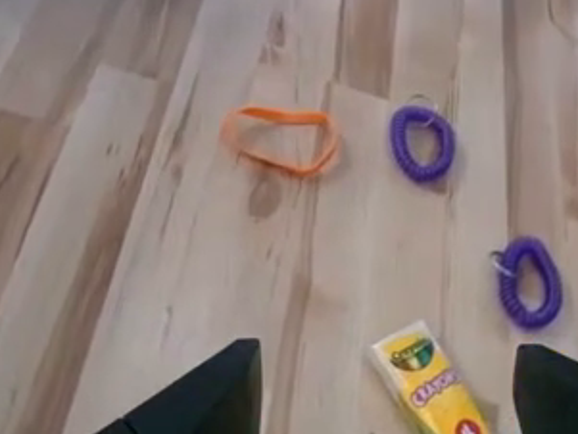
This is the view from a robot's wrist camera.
Between the spot at pixel (331, 365) and the spot at pixel (408, 39), how far is it?
(A) 16.2cm
(B) 10.3cm
(C) 25.3cm
Answer: C
does the spot at pixel (202, 354) sit further than 50cm away from the lens
(A) No
(B) Yes
Answer: A
Can you measure the spot at pixel (202, 354) to the spot at pixel (264, 423)?
(A) 6.2cm
(B) 4.4cm
(C) 8.8cm
(D) 12.3cm
Answer: B
Work out how far the spot at pixel (265, 217) is from the camera's viewpoint.
(A) 22.7cm
(B) 14.8cm
(C) 34.7cm
(D) 9.7cm
Answer: C
The spot at pixel (408, 39) and the spot at pixel (116, 233): which is further from the camera?
(A) the spot at pixel (116, 233)
(B) the spot at pixel (408, 39)
Answer: B
What's the z-distance of the spot at pixel (264, 423) from the camera?
(A) 12.3cm
(B) 29.0cm
(C) 18.9cm
Answer: B
